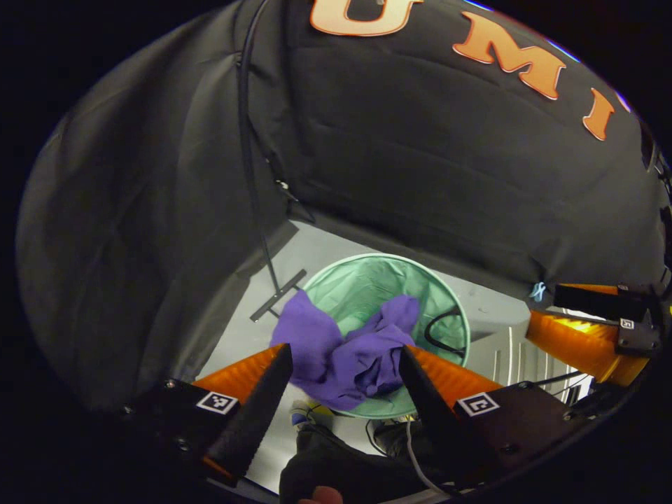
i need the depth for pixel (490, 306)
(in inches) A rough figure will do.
around 35 inches
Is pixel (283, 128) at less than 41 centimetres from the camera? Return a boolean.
false
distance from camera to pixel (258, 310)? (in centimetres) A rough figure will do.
around 86 centimetres
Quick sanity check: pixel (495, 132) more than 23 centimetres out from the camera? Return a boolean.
true
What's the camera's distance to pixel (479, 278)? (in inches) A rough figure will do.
around 37 inches
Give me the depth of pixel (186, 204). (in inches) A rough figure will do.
around 22 inches
